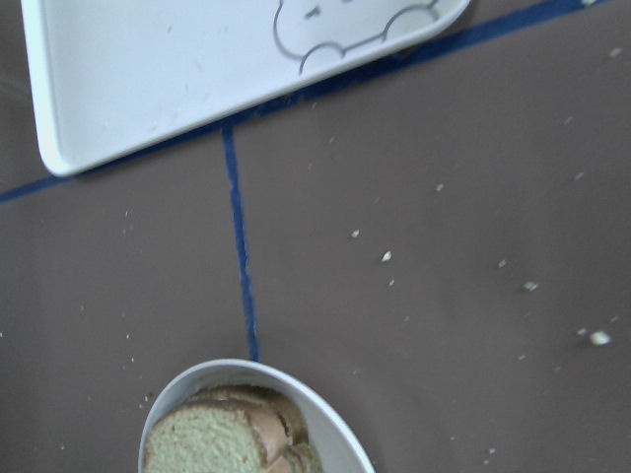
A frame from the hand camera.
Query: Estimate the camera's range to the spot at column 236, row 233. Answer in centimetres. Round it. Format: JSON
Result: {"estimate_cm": 32}
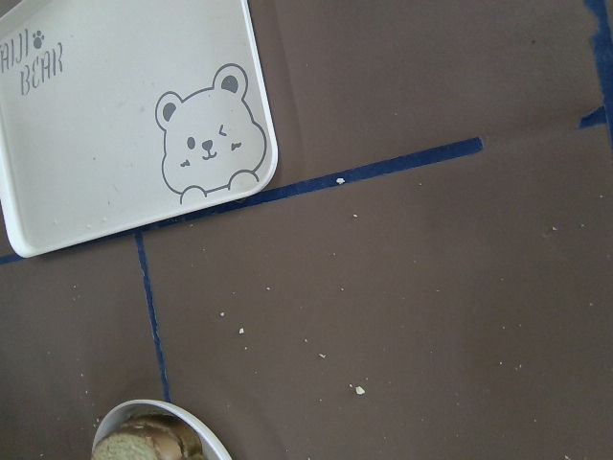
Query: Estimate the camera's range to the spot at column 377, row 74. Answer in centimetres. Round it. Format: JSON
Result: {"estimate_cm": 31}
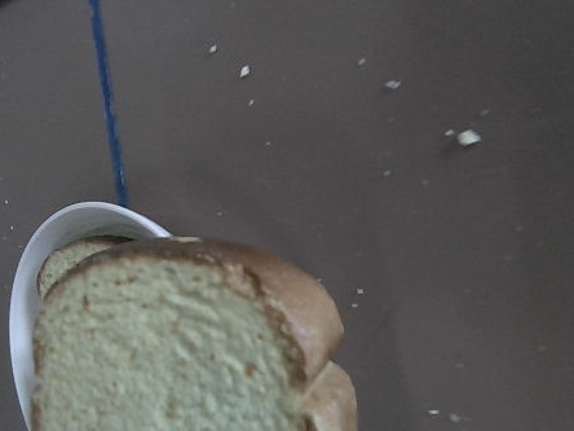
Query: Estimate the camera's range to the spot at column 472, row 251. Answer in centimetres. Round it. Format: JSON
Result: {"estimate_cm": 24}
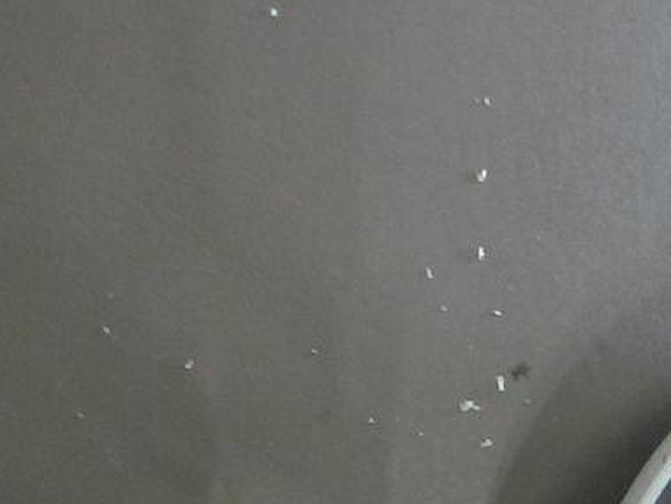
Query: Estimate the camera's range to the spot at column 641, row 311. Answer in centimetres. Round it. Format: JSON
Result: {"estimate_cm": 21}
